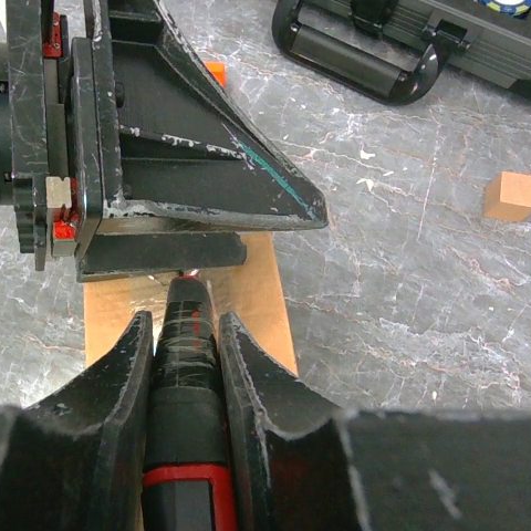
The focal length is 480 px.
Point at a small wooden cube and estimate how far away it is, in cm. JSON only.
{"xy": [511, 194], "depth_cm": 32.8}
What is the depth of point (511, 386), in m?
0.316
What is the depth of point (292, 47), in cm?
38.9
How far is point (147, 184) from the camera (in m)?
0.140
